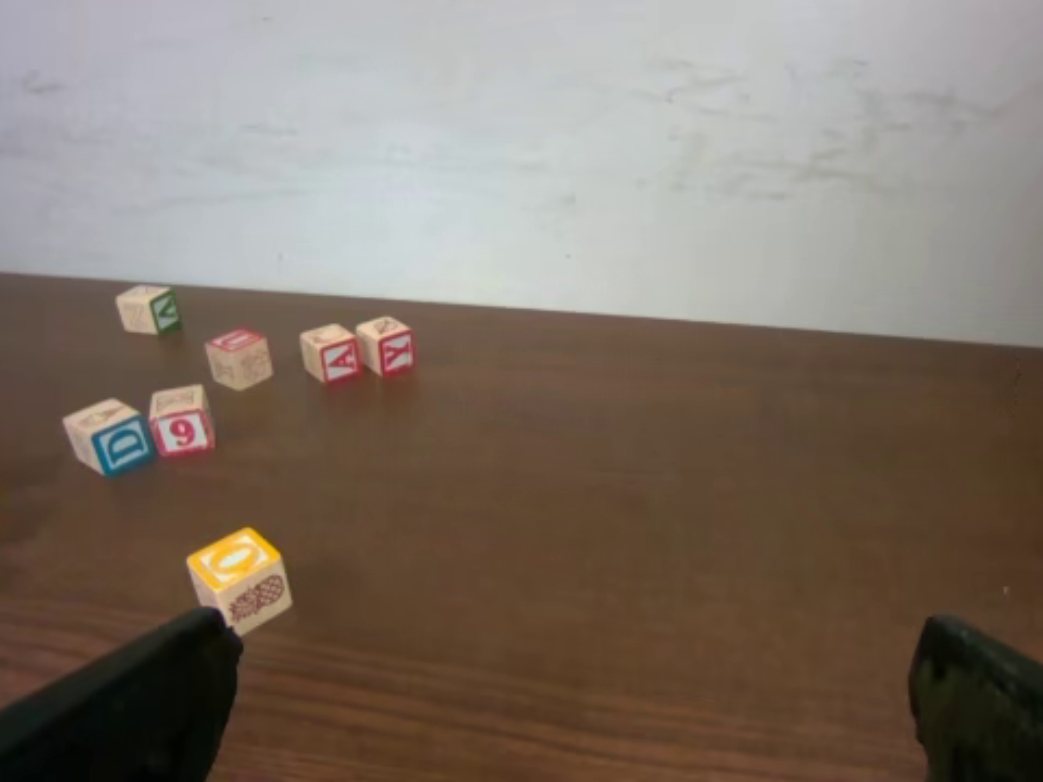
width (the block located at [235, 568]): 3.7 centimetres
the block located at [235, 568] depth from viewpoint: 30.3 centimetres
